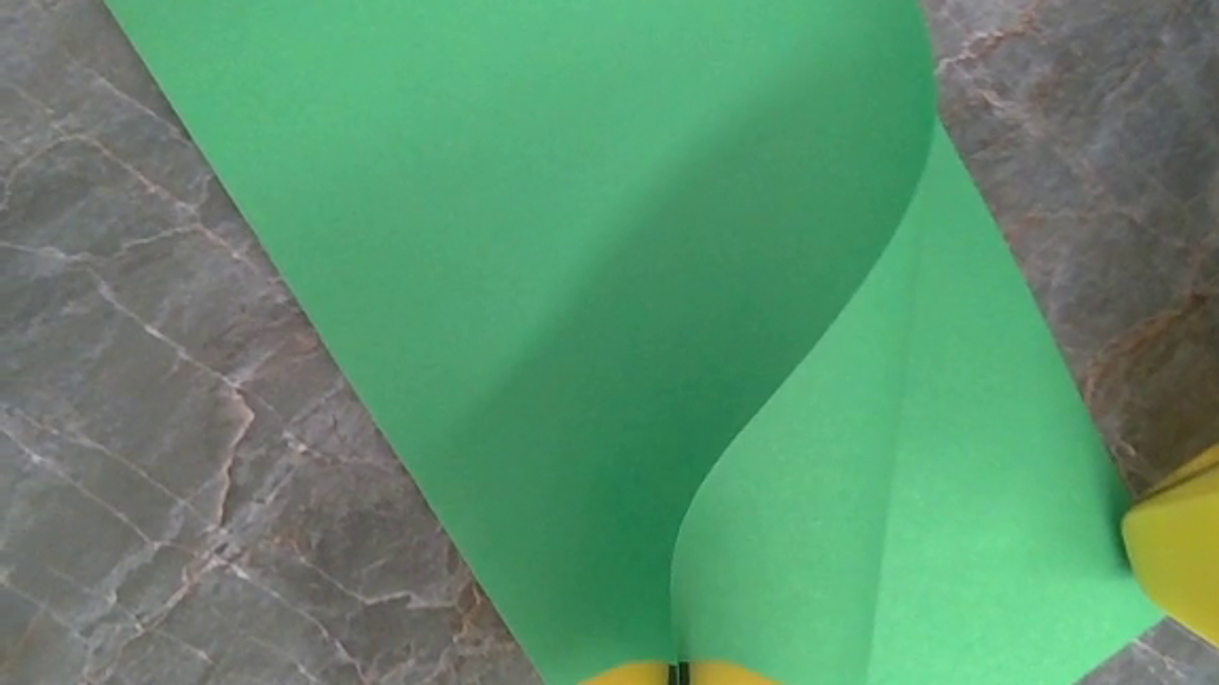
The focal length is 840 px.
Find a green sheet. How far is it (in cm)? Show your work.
Pixel: (595, 170)
Endpoints: (370, 409), (928, 51)
Size in pixels = √((928 − 370)² + (409 − 51)²) = 663 px
Real size ≈ 9.8 cm
Depth = focal length × real size / size in pixels = 840 × 9.8 / 663 = 12.4 cm
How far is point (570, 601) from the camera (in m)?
0.121
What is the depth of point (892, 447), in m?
0.129
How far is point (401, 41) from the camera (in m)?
0.112
